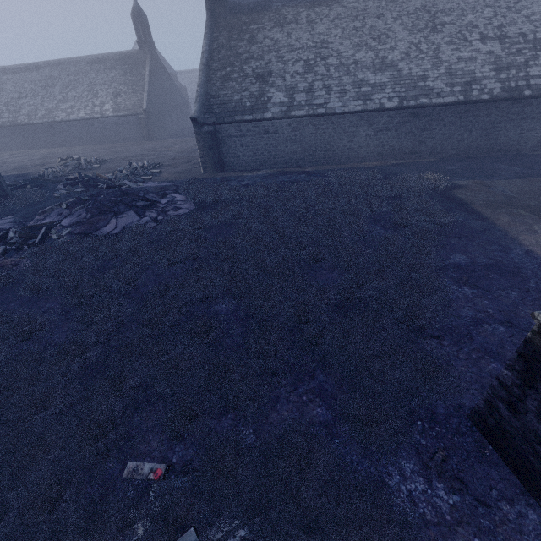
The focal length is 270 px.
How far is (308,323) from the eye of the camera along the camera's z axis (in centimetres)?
581

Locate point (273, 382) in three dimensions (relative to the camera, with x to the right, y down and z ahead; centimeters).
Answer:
(5, 196, 472)

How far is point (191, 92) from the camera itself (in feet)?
230

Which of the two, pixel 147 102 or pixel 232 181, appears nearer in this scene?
pixel 232 181

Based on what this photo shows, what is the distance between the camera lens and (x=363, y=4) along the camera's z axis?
16562 mm

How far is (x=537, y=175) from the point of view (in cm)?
1254

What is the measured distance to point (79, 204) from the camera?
12938mm

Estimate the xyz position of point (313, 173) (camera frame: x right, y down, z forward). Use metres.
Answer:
(2.48, -5.62, 15.71)

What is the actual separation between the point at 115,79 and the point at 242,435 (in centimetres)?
4189

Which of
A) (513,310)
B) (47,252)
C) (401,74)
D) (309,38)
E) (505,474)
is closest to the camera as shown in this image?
(505,474)

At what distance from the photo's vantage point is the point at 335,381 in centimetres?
481

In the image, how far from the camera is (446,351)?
5254 millimetres

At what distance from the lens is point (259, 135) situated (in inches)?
647

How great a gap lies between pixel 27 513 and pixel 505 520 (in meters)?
5.87

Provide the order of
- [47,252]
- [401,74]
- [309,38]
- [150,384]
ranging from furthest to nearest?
[309,38]
[401,74]
[47,252]
[150,384]

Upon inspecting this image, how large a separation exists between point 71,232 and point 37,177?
43.2 feet

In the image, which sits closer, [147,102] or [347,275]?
[347,275]

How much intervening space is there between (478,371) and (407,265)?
2.84 metres

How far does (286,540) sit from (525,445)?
124 inches

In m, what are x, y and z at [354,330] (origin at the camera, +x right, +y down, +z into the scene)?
(1.67, 1.20, 5.38)

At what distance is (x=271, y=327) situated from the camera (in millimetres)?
5598

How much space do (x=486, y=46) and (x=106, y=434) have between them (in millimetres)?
23314

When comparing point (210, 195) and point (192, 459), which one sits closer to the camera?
point (192, 459)
